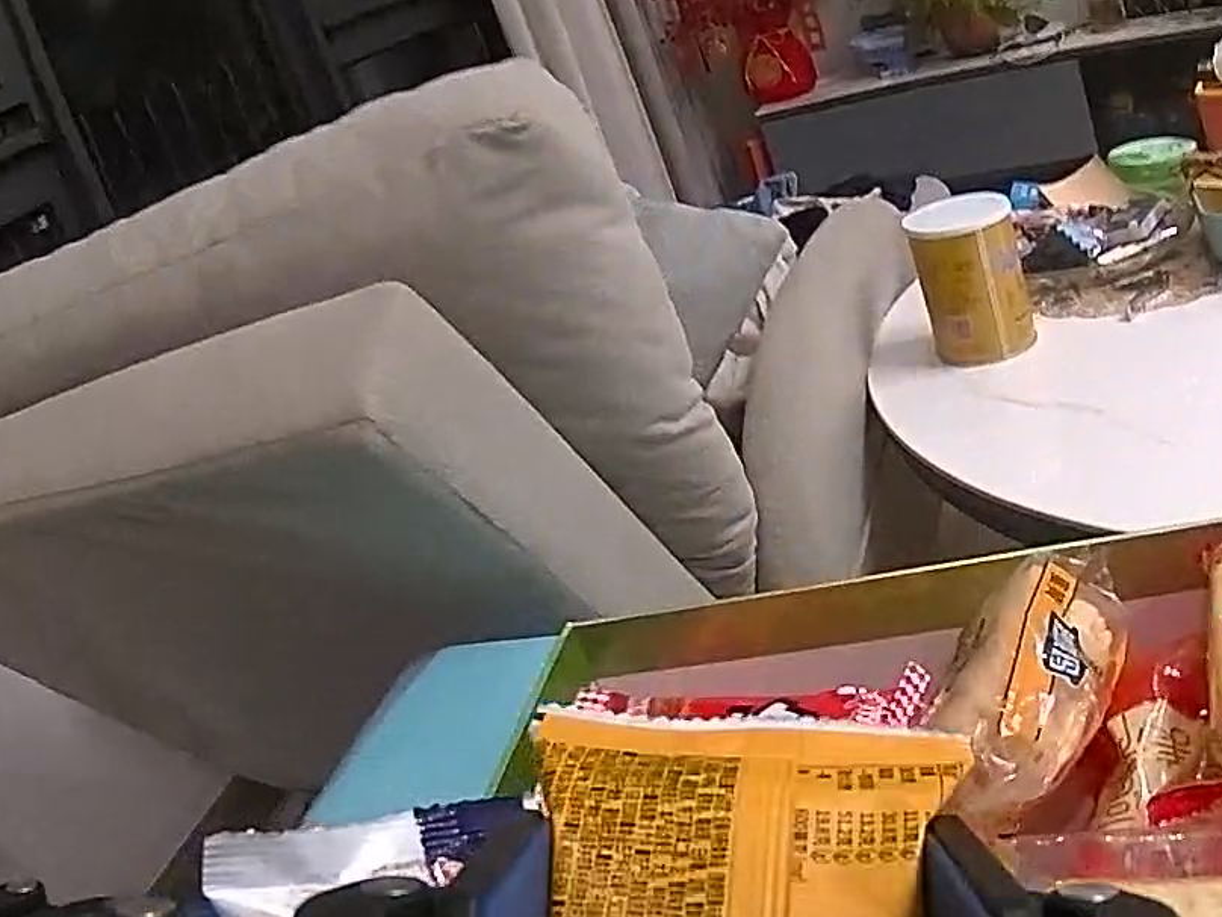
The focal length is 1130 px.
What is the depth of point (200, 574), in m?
0.534
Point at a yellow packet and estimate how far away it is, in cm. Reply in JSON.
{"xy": [723, 851], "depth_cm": 13.0}
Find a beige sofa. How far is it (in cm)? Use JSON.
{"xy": [360, 351], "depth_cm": 43.1}
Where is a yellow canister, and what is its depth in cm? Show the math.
Position in the image: (970, 276)
Endpoints: (952, 195), (993, 364)
Size in the image = √((993 - 952)² + (364 - 195)²) = 174 px
Physical size ≈ 13.5 cm
Distance from the camera = focal length · physical size / size in the image = 1130 · 13.5 / 174 = 87.7 cm
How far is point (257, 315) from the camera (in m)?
0.502
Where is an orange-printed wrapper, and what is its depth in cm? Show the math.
Position in the image: (1033, 684)
Endpoints: (959, 659), (1100, 726)
Size in the image = √((1100 - 959)² + (726 - 659)²) = 156 px
Physical size ≈ 4.0 cm
Distance from the camera = focal length · physical size / size in the image = 1130 · 4.0 / 156 = 29.0 cm
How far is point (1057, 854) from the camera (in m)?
0.237
